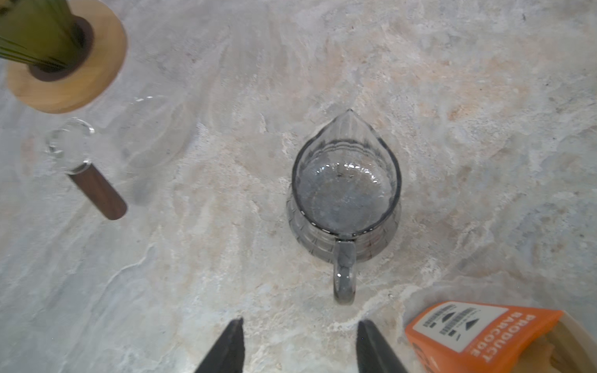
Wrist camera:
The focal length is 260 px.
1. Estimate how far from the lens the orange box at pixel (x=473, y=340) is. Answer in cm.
15.6
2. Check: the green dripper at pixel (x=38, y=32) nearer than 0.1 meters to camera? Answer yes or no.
no
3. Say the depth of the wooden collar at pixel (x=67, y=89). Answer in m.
0.206
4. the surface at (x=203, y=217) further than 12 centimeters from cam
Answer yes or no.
yes
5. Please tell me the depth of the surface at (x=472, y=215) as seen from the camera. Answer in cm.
25.7
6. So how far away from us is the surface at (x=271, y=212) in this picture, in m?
0.285
